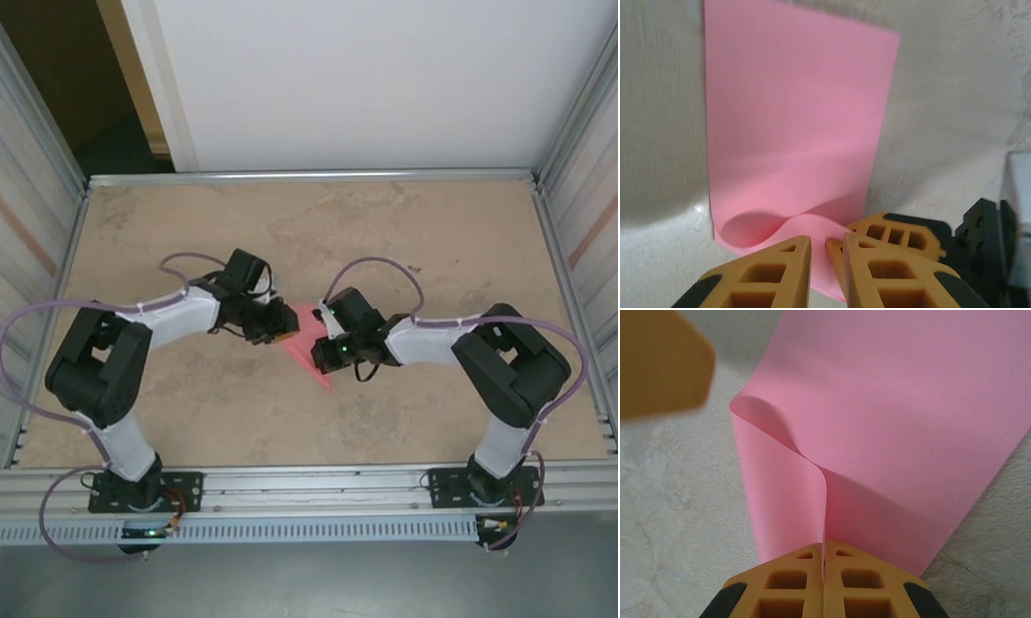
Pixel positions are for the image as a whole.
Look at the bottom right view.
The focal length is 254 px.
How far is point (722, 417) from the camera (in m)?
0.121
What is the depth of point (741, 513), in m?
0.115
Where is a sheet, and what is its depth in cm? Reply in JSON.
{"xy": [909, 419], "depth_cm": 8.3}
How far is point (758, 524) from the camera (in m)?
0.110
